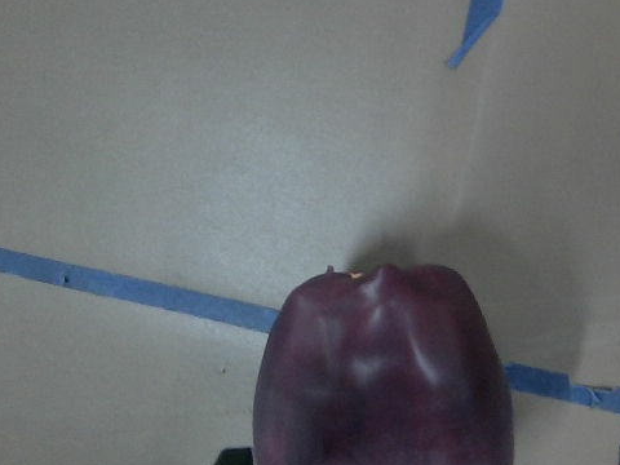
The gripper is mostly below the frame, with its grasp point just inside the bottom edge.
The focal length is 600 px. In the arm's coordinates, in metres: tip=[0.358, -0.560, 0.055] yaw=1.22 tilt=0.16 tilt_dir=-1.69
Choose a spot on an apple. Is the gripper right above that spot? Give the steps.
Apple: at (382, 419)
Where the gripper would land: (433, 459)
Gap right in the image ~ -0.012 m
Gap up in the image ~ 0.013 m
Image right, in the arm's axes = (cos(yaw), sin(yaw)) = (cos(1.22), sin(1.22)) = (0.344, 0.939)
Image up, in the arm's axes = (-sin(yaw), cos(yaw)) = (-0.939, 0.344)
Move = gap right * image right + gap up * image up = -0.012 * (0.344, 0.939) + 0.013 * (-0.939, 0.344) = (-0.016, -0.007) m
New position = tip + move = (0.358, -0.560) + (-0.016, -0.007) = (0.342, -0.567) m
Distance to move = sqrt((-0.016)**2 + (-0.007)**2) = 0.017 m
Lined up (within 0.02 m)? 0.017 < 0.02, so yes
